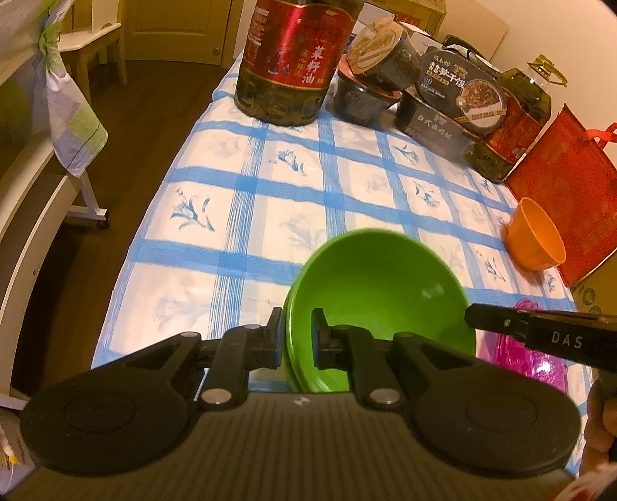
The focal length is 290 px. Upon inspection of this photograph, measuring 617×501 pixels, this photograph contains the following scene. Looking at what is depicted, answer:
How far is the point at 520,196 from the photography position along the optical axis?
56.9 cm

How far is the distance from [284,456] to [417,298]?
200 millimetres

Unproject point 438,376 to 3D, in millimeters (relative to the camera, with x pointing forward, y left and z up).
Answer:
(63, -36, -35)

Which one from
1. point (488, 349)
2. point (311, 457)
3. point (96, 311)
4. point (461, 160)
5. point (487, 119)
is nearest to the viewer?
point (311, 457)

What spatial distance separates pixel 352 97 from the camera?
46.6cm

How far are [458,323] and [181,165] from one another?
351mm

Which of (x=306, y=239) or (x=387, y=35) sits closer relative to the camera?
(x=306, y=239)

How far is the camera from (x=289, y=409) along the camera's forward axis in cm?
5.6

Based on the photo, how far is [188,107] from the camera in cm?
117.4

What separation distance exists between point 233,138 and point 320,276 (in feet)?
0.915

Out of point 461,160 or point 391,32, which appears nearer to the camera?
point 391,32

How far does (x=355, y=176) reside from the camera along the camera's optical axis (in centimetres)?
40.7

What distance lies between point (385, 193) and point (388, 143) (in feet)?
0.493

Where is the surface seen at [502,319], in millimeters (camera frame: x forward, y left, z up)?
(142, -125, -47)

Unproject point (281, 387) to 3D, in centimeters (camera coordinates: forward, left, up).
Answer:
(22.0, 1.7, -12.1)

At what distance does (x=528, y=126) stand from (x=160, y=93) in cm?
152.8

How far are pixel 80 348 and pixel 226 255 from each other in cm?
64.9

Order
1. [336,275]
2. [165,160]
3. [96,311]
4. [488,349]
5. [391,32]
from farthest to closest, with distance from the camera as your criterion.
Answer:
[165,160] → [96,311] → [391,32] → [488,349] → [336,275]

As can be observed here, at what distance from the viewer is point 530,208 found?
1.418 feet

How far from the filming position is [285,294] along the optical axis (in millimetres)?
272

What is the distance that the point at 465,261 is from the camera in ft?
1.228

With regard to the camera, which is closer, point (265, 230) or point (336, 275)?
point (336, 275)

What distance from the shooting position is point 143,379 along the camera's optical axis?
0.060m
